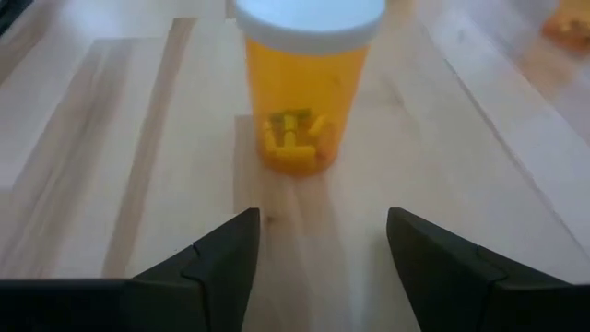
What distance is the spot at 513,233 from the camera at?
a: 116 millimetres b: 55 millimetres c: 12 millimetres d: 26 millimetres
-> a
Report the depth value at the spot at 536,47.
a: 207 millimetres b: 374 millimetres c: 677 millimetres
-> a
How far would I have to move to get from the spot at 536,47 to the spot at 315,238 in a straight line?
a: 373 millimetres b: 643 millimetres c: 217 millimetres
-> c
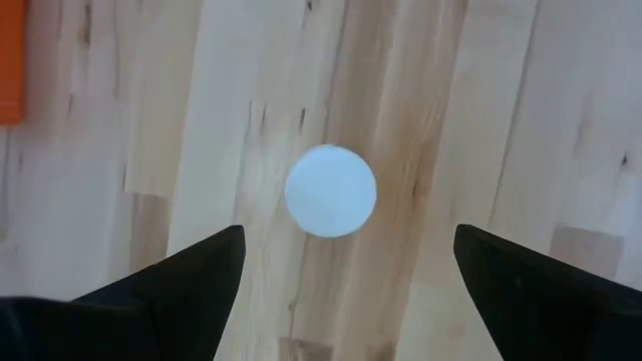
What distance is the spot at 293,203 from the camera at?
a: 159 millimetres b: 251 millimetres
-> a
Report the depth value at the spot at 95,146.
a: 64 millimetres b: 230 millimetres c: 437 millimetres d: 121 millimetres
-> b
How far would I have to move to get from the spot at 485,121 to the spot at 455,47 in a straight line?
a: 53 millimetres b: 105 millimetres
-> a
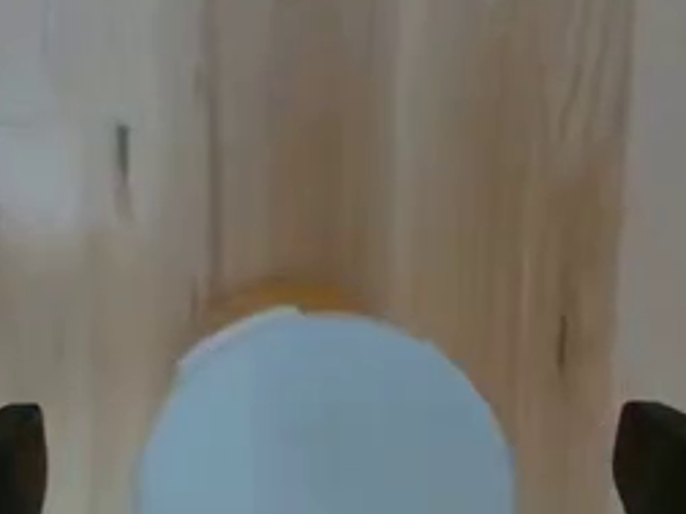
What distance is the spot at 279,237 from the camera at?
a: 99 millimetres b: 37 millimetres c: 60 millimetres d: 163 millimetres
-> d
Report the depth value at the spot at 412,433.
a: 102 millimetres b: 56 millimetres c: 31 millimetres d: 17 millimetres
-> a
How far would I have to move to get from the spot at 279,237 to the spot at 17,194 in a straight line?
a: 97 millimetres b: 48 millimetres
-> b
